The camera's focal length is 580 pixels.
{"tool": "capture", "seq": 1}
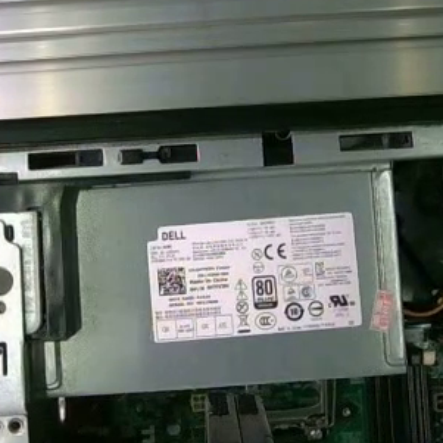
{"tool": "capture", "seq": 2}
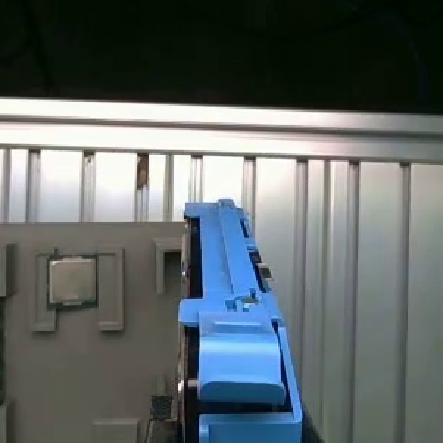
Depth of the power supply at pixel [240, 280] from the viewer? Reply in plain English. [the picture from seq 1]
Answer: The camera is 21.5 cm from the power supply at pixel [240, 280].
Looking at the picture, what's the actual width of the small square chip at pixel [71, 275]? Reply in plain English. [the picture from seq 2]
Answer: roughly 3.2 cm
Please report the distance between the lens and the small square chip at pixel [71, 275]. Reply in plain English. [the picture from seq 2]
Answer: 40.8 cm from the camera.
